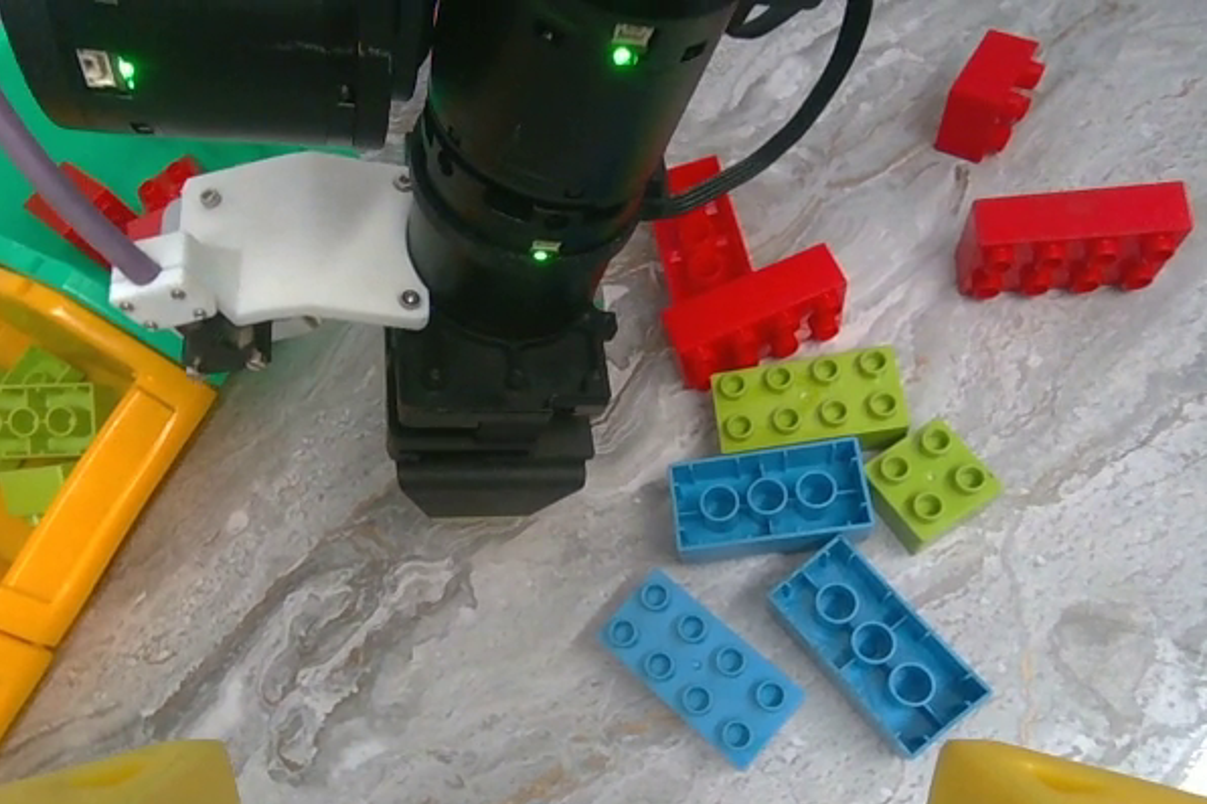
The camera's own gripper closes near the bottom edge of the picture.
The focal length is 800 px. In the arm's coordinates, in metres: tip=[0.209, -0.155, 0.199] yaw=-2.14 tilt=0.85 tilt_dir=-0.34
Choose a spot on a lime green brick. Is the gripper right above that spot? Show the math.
Lime green brick: at (930, 485)
Going straight down, the gripper lands at: (721, 792)
Offset right in the image ≈ 0.076 m
Offset up in the image ≈ 0.093 m
Image right, in the arm's axes = (cos(yaw), sin(yaw)) = (cos(-2.14), sin(-2.14)) = (-0.539, -0.842)
Image up, in the arm's axes = (-sin(yaw), cos(yaw)) = (0.842, -0.539)
Move = offset right · image right + offset up · image up = 0.076 · (-0.539, -0.842) + 0.093 · (0.842, -0.539) = (0.037, -0.114) m
New position = tip + move = (0.209, -0.155) + (0.037, -0.114) = (0.246, -0.269) m
Length of the move = √(0.037² + (-0.114)²) = 0.120 m
Lined up (within 0.02 m)? 0.120 ≥ 0.02, so no
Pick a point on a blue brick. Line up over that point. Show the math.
Blue brick: at (732, 697)
Going straight down, the gripper lands at: (721, 792)
Offset right in the image ≈ 0.007 m
Offset up in the image ≈ 0.028 m
Image right, in the arm's axes = (cos(yaw), sin(yaw)) = (cos(-2.14), sin(-2.14)) = (-0.539, -0.842)
Image up, in the arm's axes = (-sin(yaw), cos(yaw)) = (0.842, -0.539)
Move = offset right · image right + offset up · image up = 0.007 · (-0.539, -0.842) + 0.028 · (0.842, -0.539) = (0.020, -0.021) m
New position = tip + move = (0.209, -0.155) + (0.020, -0.021) = (0.229, -0.176) m
Length of the move = √(0.020² + (-0.021)²) = 0.029 m
Lined up before moving (within 0.02 m)? 0.029 ≥ 0.02, so no
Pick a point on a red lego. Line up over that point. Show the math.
Red lego: at (1082, 242)
Going straight down, the gripper lands at: (721, 792)
Offset right in the image ≈ 0.134 m
Offset up in the image ≈ 0.170 m
Image right, in the arm's axes = (cos(yaw), sin(yaw)) = (cos(-2.14), sin(-2.14)) = (-0.539, -0.842)
Image up, in the arm's axes = (-sin(yaw), cos(yaw)) = (0.842, -0.539)
Move = offset right · image right + offset up · image up = 0.134 · (-0.539, -0.842) + 0.170 · (0.842, -0.539) = (0.071, -0.204) m
New position = tip + move = (0.209, -0.155) + (0.071, -0.204) = (0.280, -0.359) m
Length of the move = √(0.071² + (-0.204)²) = 0.216 m
Lined up before moving (within 0.02 m)? 0.216 ≥ 0.02, so no
